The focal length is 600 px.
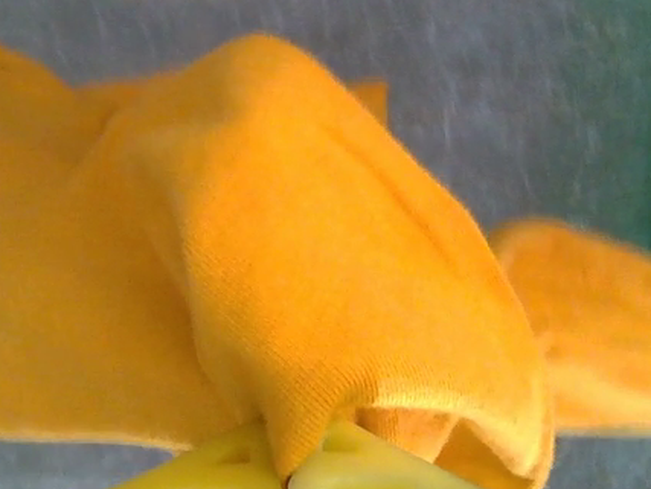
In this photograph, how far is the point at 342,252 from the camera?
0.097 meters

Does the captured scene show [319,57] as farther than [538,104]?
No

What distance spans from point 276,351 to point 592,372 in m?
0.216

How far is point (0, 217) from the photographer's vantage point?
231mm

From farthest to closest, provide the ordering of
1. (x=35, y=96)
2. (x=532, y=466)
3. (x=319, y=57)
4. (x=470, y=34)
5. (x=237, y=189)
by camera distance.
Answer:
(x=470, y=34) > (x=319, y=57) > (x=35, y=96) > (x=532, y=466) > (x=237, y=189)

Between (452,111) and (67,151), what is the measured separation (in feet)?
0.817

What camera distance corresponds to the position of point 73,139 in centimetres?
25.7

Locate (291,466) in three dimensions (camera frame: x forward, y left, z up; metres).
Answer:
(0.074, 0.004, -0.027)

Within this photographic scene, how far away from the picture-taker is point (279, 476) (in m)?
0.073

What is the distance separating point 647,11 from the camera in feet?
1.629

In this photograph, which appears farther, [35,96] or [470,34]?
[470,34]

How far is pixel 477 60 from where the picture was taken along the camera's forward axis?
16.05 inches

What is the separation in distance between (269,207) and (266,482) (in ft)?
0.138

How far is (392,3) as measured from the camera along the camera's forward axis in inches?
14.46

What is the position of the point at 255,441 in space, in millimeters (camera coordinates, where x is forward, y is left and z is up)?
(82, 10, -27)

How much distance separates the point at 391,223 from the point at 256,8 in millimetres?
254

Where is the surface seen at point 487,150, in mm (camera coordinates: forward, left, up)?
(419, -111, 65)

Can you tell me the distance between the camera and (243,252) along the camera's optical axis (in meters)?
0.091

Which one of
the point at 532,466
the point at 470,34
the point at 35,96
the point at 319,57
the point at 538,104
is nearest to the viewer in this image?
the point at 532,466

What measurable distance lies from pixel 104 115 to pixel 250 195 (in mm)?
200

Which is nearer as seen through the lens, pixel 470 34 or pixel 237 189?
pixel 237 189

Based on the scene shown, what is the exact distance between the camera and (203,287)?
0.090m

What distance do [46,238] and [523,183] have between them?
0.333 metres
